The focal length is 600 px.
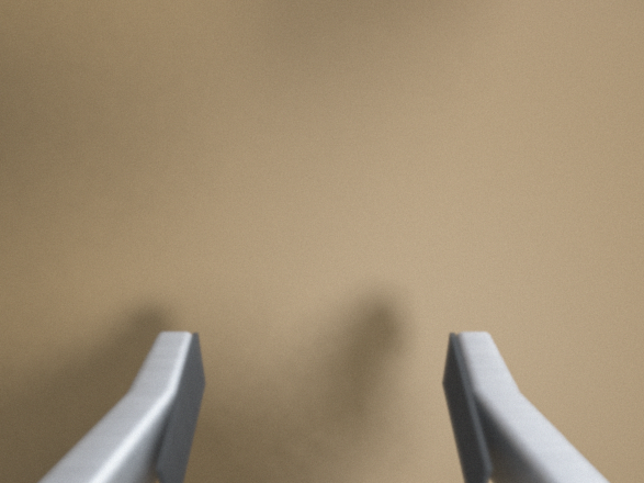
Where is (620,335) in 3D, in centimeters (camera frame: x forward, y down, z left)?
(16.0, 2.5, -7.9)

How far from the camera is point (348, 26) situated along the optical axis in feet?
0.494

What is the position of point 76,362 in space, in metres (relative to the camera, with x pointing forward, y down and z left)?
(0.139, 0.028, 0.057)

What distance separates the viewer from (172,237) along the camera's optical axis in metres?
0.143

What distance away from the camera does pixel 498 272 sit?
0.155 meters

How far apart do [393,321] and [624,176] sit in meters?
0.074

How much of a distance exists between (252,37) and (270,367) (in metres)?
0.080

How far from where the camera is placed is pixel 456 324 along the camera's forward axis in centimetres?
15.3

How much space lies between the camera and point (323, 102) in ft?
0.490

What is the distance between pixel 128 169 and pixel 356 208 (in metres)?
0.055

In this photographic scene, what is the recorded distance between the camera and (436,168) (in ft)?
0.503

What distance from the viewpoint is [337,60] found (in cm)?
15.0

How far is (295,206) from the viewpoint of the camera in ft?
0.484

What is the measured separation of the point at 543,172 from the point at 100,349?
0.390ft

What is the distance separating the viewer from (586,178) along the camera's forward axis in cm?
15.9

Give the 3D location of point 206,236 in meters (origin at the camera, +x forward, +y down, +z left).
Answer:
(0.144, -0.001, 0.028)

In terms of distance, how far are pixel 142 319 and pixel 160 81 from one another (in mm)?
56

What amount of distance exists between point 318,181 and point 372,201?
14 millimetres
